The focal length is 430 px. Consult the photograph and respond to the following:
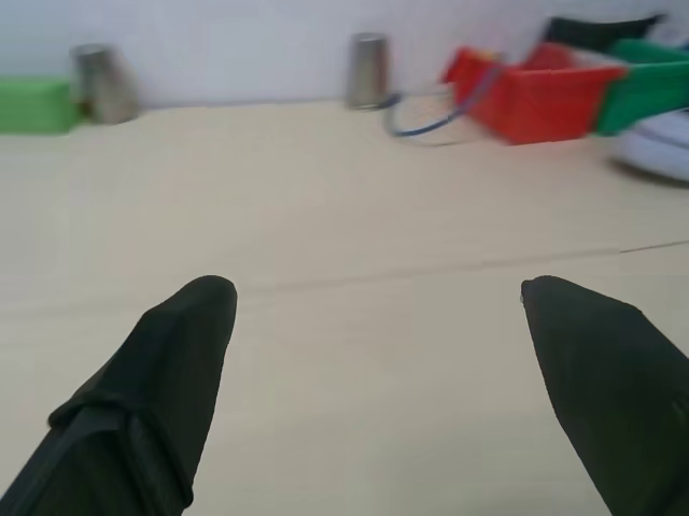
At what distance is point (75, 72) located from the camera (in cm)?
51.9

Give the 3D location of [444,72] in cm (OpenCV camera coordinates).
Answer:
(14.2, -26.5, 59.2)

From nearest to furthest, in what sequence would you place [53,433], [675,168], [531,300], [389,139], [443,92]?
[53,433] → [531,300] → [675,168] → [389,139] → [443,92]

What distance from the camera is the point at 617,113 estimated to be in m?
0.466

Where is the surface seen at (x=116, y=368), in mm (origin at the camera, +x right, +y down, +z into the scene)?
(-34, 16, 63)

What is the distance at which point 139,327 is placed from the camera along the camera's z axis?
0.071 meters

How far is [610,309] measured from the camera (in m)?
0.076

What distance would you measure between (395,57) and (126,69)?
0.365 metres

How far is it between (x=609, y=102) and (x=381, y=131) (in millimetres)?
252

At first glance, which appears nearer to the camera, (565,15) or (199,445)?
(199,445)

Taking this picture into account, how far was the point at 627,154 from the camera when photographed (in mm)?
371

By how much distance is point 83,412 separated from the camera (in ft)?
0.194

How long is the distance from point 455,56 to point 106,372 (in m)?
0.620

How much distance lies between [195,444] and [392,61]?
0.604m

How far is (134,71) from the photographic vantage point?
1.857ft

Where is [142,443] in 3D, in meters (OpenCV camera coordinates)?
(-0.029, 0.027, 0.061)

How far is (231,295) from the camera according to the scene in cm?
9.8

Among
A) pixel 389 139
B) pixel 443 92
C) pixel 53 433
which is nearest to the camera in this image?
pixel 53 433

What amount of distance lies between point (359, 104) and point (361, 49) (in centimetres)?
6.6

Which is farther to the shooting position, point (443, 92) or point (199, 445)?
point (443, 92)

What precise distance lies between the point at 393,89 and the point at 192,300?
587mm

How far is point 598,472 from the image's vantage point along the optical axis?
0.242 ft

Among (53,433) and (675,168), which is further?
(675,168)
